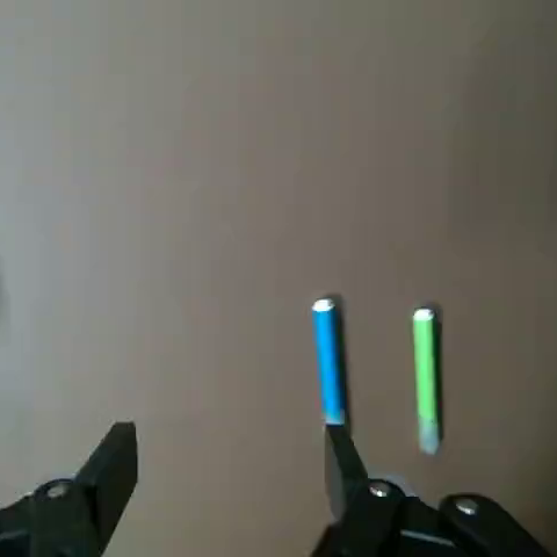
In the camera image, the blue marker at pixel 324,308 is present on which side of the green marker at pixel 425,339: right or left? Left
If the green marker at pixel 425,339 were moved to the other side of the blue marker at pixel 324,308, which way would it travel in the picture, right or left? Left
